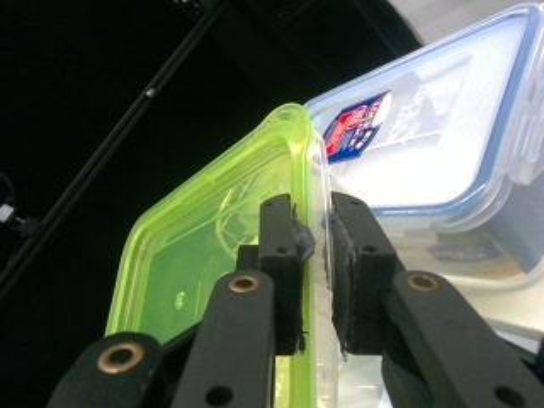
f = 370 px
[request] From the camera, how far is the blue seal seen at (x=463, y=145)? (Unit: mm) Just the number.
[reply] 151
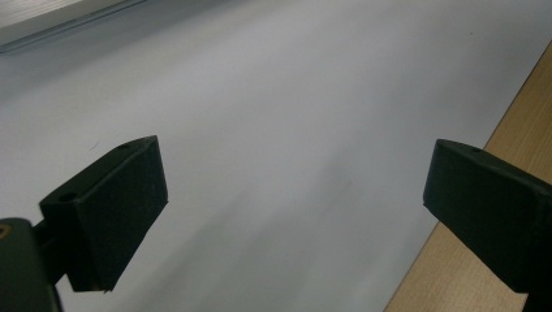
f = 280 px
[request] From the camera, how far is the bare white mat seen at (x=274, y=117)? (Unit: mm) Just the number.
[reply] 166
